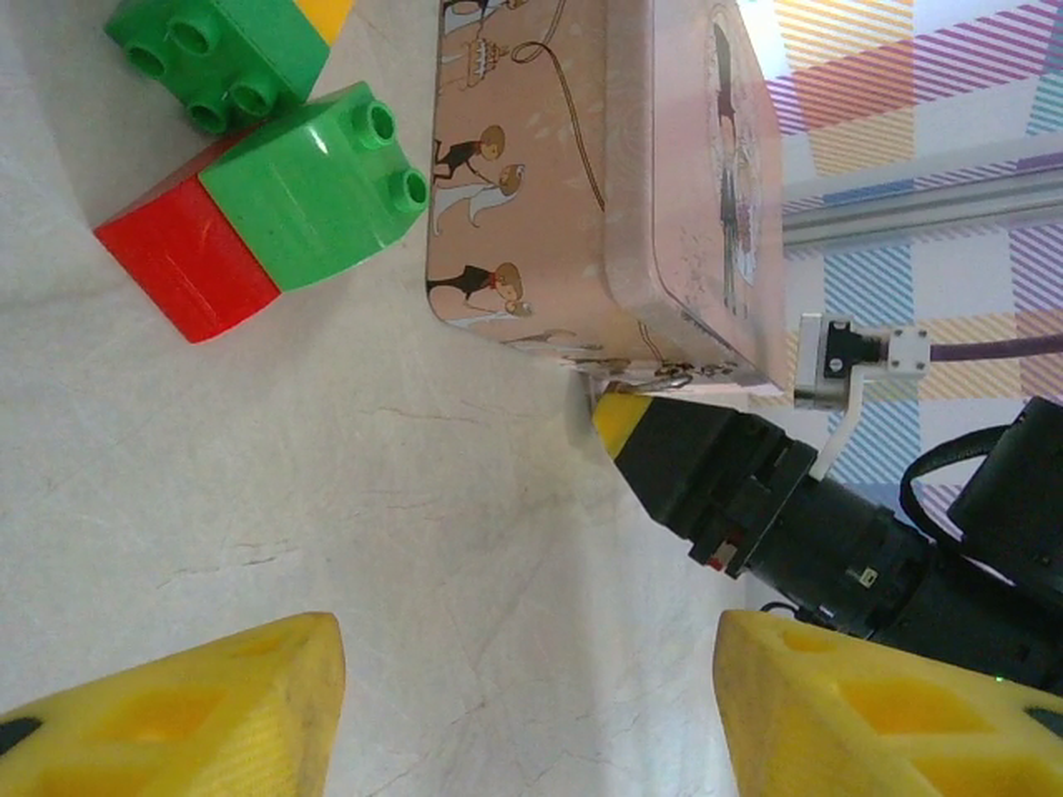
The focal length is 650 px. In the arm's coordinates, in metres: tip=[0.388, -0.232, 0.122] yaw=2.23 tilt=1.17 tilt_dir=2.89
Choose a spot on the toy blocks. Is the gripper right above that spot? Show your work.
Toy blocks: at (266, 216)
Where the gripper would land: (118, 599)
Offset right in the image ≈ 0.007 m
Offset up in the image ≈ 0.083 m
Image right, in the arm's axes = (cos(yaw), sin(yaw)) = (cos(2.23), sin(2.23)) = (-0.612, 0.790)
Image up, in the arm's axes = (-sin(yaw), cos(yaw)) = (-0.790, -0.612)
Move = offset right · image right + offset up · image up = 0.007 · (-0.612, 0.790) + 0.083 · (-0.790, -0.612) = (-0.070, -0.045) m
Goal = tip + move = (0.388, -0.232) + (-0.070, -0.045) = (0.318, -0.277) m
Distance to move = √((-0.070)² + (-0.045)²) = 0.083 m
Lined up (within 0.02 m)? 0.083 ≥ 0.02, so no
